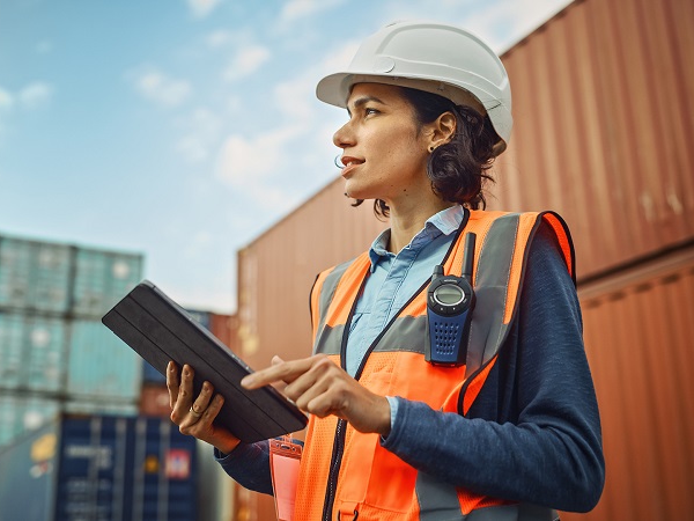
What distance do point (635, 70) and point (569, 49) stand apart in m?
0.81

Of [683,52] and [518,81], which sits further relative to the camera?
[518,81]

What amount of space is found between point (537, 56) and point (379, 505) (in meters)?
6.66

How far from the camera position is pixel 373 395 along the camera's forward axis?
1.44 metres

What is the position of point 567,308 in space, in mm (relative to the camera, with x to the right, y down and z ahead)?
(455, 99, 1667)

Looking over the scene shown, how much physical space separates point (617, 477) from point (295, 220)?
18.8ft

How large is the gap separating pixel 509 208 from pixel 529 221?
5.77m

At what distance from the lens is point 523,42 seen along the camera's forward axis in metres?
7.69

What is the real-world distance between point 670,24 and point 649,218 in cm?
155

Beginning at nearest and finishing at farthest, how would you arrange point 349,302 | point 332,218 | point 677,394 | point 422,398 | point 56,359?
1. point 422,398
2. point 349,302
3. point 677,394
4. point 332,218
5. point 56,359

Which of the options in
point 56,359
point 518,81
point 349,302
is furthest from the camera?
point 56,359

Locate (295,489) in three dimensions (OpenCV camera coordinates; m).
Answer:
(-0.12, 0.53, 1.85)

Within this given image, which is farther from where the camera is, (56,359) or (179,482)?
(56,359)

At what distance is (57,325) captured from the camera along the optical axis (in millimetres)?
19761

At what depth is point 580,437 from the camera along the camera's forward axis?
156 centimetres

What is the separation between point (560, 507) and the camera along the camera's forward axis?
152cm

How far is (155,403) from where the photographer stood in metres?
20.1

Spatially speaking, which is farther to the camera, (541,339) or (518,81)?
(518,81)

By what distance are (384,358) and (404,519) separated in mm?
337

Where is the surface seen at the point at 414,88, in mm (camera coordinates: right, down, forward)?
(173, -440, 2052)

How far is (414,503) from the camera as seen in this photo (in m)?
1.48

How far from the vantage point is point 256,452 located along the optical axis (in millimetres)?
2004

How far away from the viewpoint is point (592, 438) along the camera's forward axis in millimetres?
1581
